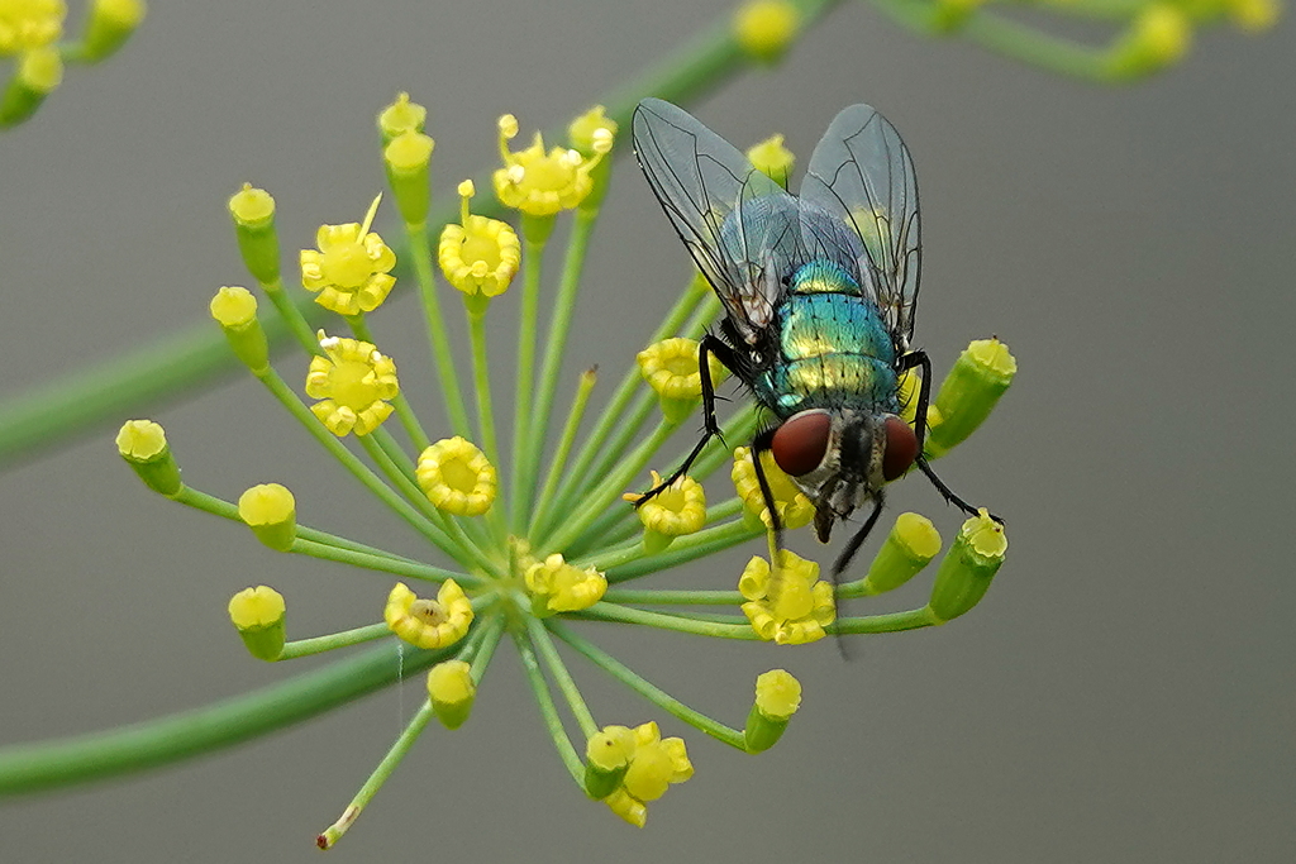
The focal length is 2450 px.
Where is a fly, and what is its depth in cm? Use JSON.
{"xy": [808, 301], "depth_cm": 5.3}
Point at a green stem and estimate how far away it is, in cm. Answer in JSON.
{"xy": [330, 543], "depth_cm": 4.8}
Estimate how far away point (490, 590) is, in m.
0.049
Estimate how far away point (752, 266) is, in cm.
5.4
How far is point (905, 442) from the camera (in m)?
0.049
